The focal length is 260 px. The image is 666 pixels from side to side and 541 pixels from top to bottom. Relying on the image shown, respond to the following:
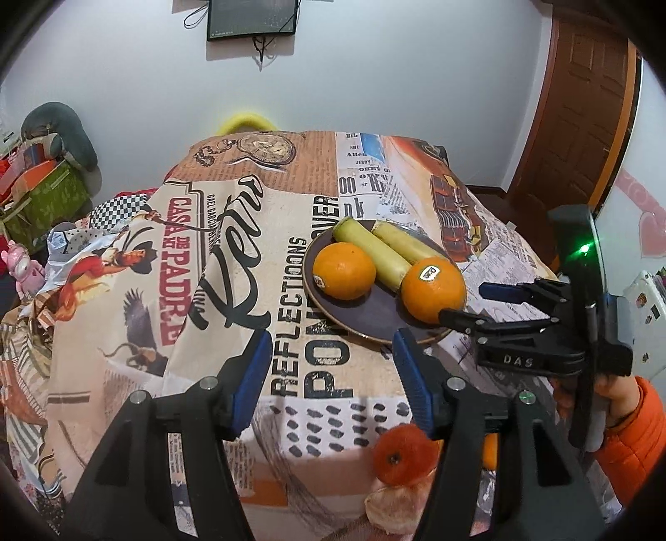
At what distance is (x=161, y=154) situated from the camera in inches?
39.12

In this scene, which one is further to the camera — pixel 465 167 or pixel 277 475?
pixel 465 167

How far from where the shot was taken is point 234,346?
217 millimetres

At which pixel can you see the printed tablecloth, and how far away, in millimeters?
(167, 249), 268 millimeters

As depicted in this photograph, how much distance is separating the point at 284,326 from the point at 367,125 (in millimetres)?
1346

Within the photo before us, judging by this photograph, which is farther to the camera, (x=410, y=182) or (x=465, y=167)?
(x=465, y=167)

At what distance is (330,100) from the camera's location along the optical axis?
1.105 m

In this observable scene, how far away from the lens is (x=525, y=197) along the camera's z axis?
5.423 ft

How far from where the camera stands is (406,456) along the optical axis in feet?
0.418

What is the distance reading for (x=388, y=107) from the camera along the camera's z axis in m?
1.197

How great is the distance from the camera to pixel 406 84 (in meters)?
1.110

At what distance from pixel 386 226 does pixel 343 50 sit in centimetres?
116.8

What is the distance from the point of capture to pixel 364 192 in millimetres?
437

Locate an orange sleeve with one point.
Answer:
[632,440]

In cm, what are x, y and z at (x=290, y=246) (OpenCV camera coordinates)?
(-5.5, -2.7, 32.2)

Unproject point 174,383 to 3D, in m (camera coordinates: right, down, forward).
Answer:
(-0.129, 0.093, 0.163)

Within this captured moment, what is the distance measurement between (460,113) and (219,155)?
1.582 meters

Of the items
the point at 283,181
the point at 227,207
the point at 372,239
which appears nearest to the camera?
the point at 372,239

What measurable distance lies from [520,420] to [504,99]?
2131 mm
